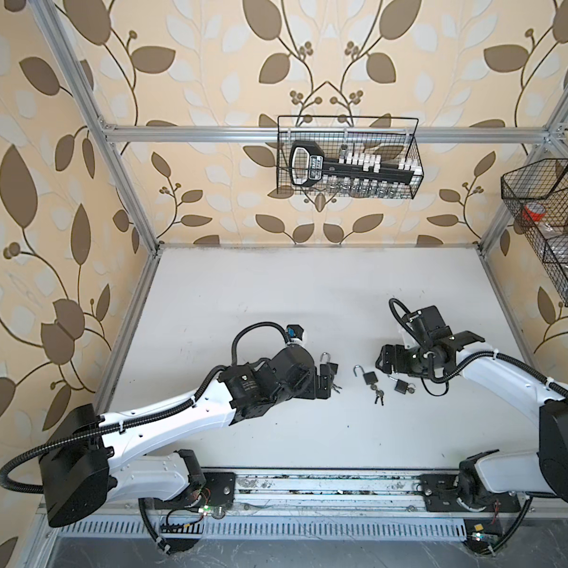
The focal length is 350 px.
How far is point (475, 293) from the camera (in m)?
1.10
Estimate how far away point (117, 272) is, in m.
1.05
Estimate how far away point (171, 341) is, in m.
1.00
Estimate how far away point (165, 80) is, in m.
0.85
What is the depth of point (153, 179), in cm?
106.5
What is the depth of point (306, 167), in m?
0.87
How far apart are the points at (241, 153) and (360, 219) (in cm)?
44.9
